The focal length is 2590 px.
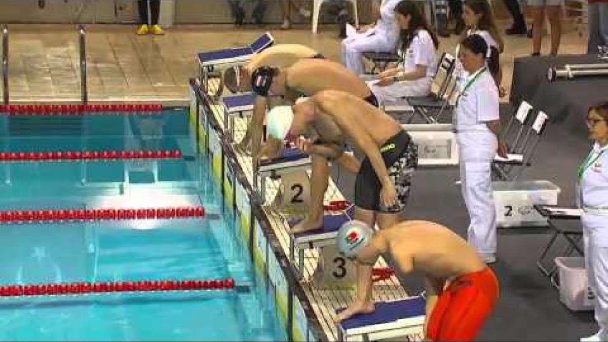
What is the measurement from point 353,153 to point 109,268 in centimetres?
366

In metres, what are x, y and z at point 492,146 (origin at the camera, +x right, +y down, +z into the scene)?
(0.98, -0.13, 13.53)

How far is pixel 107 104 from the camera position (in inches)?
854

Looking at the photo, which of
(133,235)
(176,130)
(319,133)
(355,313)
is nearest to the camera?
(355,313)

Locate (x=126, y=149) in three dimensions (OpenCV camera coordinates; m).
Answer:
(-1.36, -0.16, 19.86)

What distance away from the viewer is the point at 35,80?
22859mm

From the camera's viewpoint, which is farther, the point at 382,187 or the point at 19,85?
the point at 19,85

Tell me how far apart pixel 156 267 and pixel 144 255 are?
1.43ft

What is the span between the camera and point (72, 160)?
19.2m

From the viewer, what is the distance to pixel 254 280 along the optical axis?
14.4 m

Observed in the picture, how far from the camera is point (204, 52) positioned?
69.3 feet

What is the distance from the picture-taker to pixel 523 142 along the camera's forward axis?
1797cm

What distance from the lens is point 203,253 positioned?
15.3m

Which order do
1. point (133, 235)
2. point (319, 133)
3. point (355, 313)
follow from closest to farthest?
point (355, 313) → point (319, 133) → point (133, 235)

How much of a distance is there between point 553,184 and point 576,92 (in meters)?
3.97

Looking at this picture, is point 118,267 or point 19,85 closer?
point 118,267

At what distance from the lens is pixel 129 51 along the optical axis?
2542 centimetres

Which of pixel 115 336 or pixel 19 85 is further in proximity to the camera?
pixel 19 85

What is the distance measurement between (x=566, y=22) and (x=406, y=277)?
15.3 m

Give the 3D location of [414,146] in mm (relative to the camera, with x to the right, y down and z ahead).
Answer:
(535, -118, 12602)

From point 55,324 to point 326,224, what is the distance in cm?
151

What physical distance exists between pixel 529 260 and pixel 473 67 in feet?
3.96

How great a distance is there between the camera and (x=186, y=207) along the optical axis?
16.9 metres
